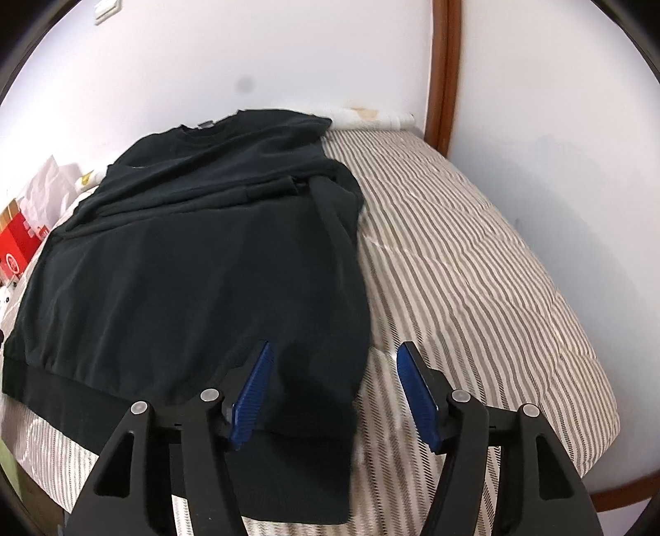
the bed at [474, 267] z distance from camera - 217 millimetres.
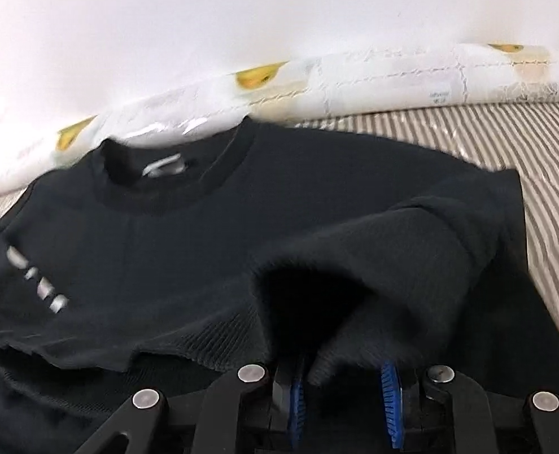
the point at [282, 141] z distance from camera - 289 millimetres.
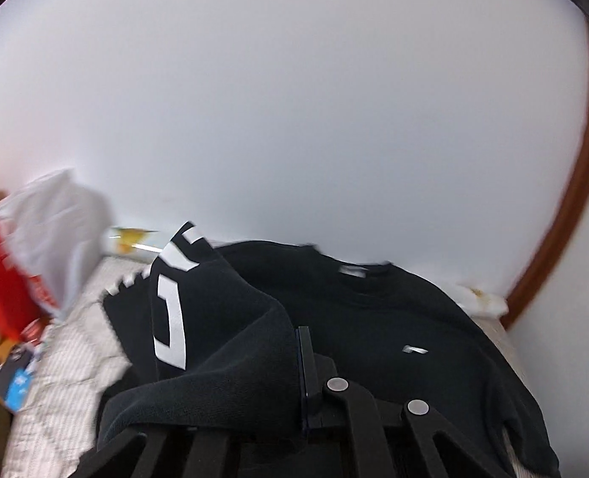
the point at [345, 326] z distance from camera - 386 millimetres.
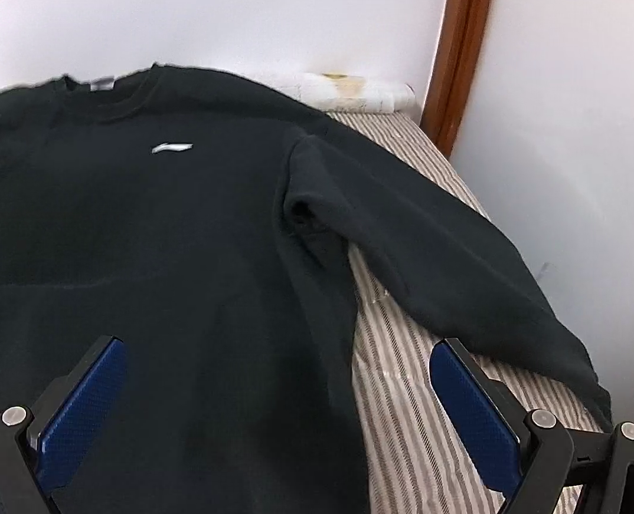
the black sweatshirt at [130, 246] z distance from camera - 282 millimetres.
